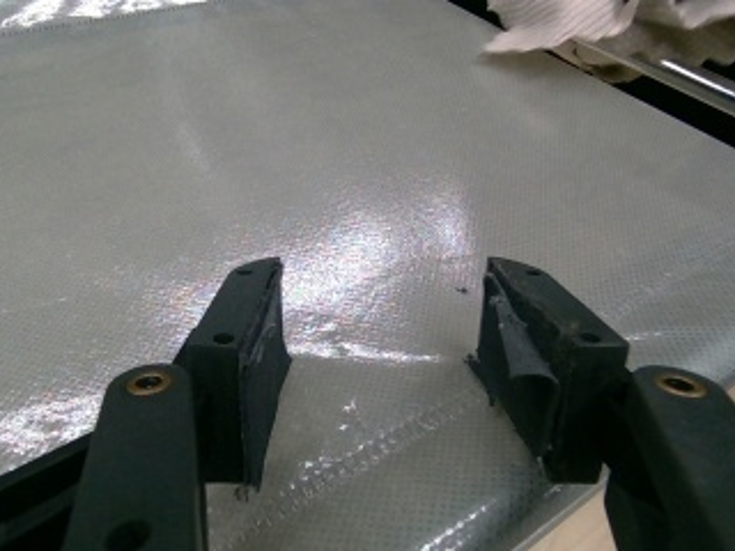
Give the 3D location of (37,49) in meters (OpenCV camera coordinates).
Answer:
(-0.204, -0.140, 0.294)

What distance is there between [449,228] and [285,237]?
6.5 cm

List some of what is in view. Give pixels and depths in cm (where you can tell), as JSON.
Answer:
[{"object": "shiny sheet", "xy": [141, 161], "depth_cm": 22.0}, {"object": "cloth", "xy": [648, 24]}]

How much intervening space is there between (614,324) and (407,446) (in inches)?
3.69

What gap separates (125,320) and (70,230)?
0.056 metres

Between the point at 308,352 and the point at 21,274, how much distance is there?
0.109 meters

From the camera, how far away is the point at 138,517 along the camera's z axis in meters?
0.048

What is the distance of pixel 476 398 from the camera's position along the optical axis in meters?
0.134

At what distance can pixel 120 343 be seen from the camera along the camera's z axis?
0.490 ft

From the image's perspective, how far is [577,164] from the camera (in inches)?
9.41

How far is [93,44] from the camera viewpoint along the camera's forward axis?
30.4 cm

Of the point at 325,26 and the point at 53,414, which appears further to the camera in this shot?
the point at 325,26

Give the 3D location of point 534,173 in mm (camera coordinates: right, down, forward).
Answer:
(76, -47, 231)

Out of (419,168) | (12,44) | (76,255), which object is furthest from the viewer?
(12,44)

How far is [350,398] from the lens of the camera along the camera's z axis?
0.437 feet

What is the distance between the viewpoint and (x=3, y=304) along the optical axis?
0.159 metres

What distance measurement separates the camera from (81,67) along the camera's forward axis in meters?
0.280

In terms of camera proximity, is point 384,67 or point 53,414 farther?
point 384,67
